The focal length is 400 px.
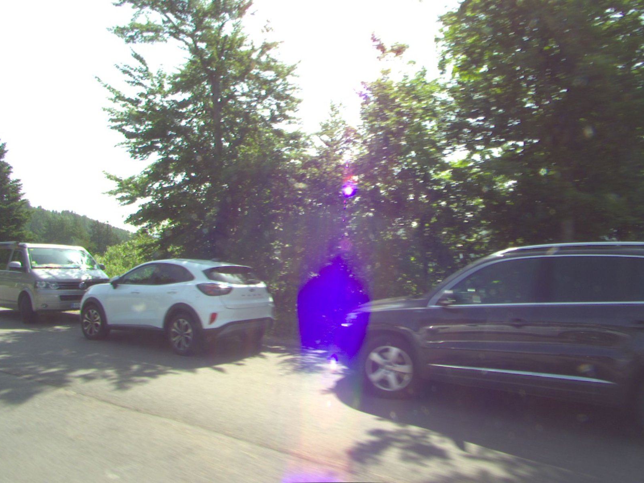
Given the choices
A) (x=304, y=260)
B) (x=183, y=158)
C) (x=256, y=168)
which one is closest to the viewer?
(x=256, y=168)

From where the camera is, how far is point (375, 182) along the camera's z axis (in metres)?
9.45

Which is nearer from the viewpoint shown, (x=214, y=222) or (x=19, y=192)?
(x=214, y=222)

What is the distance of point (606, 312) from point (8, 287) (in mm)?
12957

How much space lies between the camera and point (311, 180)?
37.4ft

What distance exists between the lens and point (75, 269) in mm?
10661

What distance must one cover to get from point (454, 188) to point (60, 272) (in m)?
9.65

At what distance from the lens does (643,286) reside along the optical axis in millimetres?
3385

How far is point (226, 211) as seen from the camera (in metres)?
11.8

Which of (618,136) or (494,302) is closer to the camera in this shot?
(494,302)

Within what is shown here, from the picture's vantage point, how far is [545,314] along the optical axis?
3.50m

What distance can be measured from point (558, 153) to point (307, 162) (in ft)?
19.2

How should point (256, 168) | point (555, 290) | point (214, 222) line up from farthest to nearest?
point (214, 222), point (256, 168), point (555, 290)

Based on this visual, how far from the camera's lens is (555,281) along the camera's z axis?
142 inches

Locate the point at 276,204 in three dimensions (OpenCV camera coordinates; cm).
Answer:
(-121, -93, 1056)

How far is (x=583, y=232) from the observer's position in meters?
7.21

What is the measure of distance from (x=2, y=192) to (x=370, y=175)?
3297cm

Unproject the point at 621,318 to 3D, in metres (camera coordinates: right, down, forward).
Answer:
(2.53, 0.63, 3.24)

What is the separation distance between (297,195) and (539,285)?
264 inches

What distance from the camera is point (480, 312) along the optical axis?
3821mm

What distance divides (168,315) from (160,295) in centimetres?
42

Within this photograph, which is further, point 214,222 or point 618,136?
point 214,222

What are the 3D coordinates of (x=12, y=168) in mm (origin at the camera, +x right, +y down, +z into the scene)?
(-24867, -5608, 32830)
